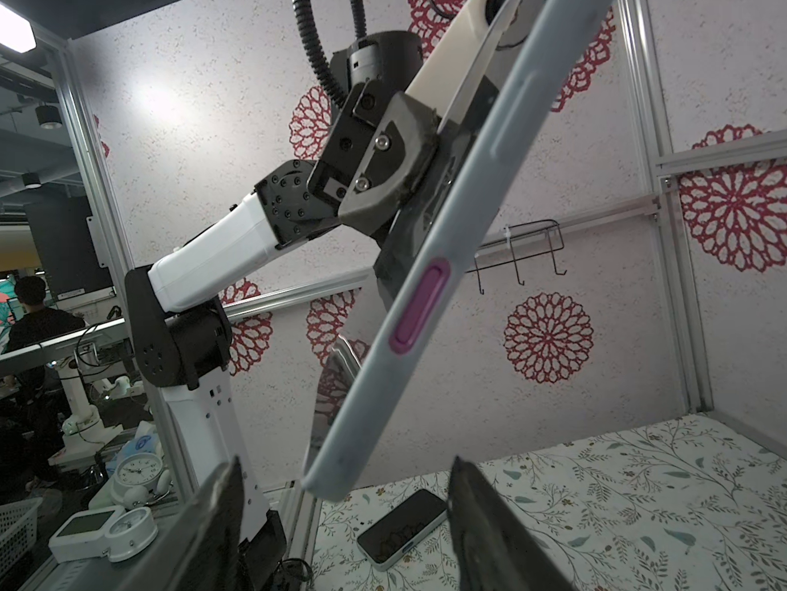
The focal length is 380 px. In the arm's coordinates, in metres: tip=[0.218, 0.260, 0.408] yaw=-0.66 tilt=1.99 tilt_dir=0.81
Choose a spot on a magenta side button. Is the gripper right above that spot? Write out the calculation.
Magenta side button: pixel (433, 280)
Spot straight below the gripper: (344, 483)
Gap right in the image ≈ 0.028 m
Gap up in the image ≈ -0.015 m, after correcting for the viewing angle (in raw pixels, the point is above the landing spot)
Image right, in the arm's axes = (cos(yaw), sin(yaw)) = (cos(-0.66), sin(-0.66)) = (0.790, -0.613)
Image up, in the arm's axes = (-sin(yaw), cos(yaw)) = (0.613, 0.790)
Move = gap right × image right + gap up × image up = 0.028 × (0.790, -0.613) + (-0.015) × (0.613, 0.790) = (0.013, -0.029) m
Goal = tip + move = (0.218, 0.260) + (0.013, -0.029) = (0.231, 0.231) m
Distance to move = √(0.013² + (-0.029)²) = 0.032 m
Lined up (within 0.02 m)? 0.032 ≥ 0.02, so no
